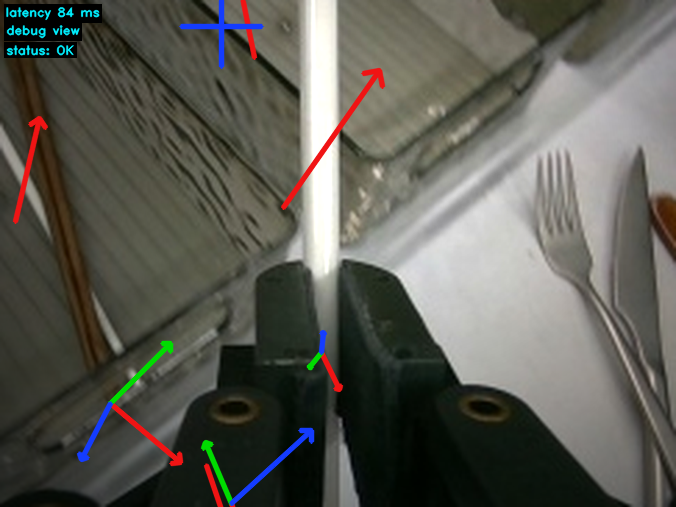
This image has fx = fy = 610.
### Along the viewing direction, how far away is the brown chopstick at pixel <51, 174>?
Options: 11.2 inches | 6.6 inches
11.2 inches

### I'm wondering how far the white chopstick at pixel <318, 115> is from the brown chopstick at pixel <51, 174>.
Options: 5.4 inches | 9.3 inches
9.3 inches

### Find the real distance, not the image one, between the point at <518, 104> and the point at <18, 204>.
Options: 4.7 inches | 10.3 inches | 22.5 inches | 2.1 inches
10.3 inches

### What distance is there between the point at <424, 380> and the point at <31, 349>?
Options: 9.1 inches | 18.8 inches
9.1 inches

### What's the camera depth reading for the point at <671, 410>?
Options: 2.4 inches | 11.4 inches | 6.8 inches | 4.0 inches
11.4 inches

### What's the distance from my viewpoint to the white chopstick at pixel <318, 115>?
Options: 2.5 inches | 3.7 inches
3.7 inches

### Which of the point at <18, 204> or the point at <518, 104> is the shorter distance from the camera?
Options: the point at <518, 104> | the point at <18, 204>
the point at <18, 204>

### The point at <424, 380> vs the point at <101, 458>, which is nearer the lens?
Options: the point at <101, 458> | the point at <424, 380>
the point at <424, 380>

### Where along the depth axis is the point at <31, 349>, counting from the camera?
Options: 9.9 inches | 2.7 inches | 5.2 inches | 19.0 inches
9.9 inches

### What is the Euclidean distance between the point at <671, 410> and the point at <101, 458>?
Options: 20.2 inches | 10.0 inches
10.0 inches

